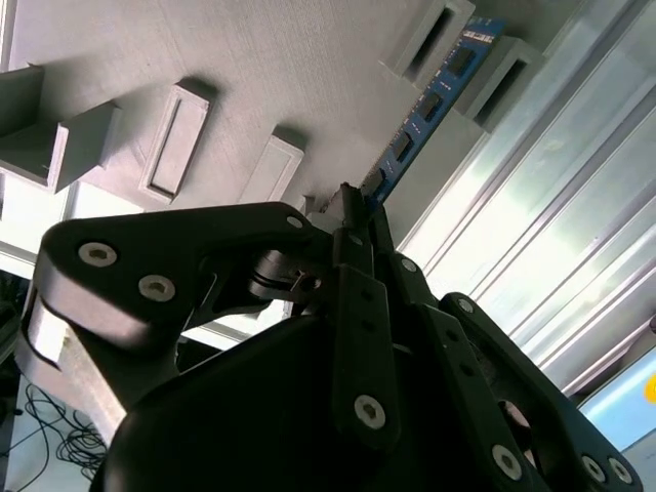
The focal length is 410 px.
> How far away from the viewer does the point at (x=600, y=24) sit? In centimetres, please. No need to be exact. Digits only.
18
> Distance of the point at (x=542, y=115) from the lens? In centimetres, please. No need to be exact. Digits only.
20
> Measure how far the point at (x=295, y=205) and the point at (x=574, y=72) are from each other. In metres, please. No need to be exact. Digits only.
0.15
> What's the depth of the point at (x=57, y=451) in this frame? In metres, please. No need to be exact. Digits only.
1.50
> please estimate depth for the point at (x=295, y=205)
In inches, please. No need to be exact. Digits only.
8
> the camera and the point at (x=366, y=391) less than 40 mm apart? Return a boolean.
false
